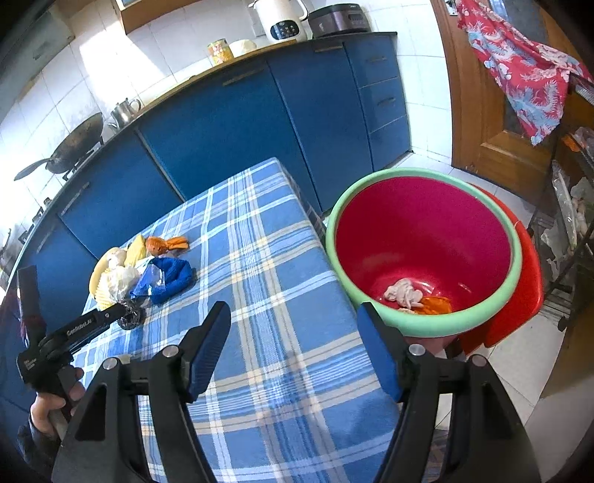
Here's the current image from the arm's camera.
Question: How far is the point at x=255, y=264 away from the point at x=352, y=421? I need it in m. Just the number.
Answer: 0.189

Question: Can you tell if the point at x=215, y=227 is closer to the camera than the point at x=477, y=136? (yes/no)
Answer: yes

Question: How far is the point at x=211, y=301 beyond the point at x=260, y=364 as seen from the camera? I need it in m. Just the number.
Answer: 0.065

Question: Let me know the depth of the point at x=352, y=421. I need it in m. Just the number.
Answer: 0.120

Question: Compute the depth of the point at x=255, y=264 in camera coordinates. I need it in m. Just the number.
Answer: 0.255

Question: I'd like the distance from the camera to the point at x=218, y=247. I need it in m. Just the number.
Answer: 0.299

